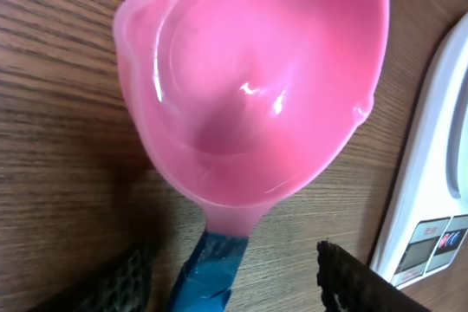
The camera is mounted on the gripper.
required vertical end effector shift to the scoop seen at x=250, y=73, wrist frame	Up 5.5 cm
the scale seen at x=442, y=191 along-axis distance ahead of gripper	9.4 cm
remaining gripper advance to the scoop seen at x=250, y=73	2.9 cm
end effector lateral offset to the scoop seen at x=250, y=73	Right 0.4 cm
the scale seen at x=442, y=191 L/R of the jaws	Right
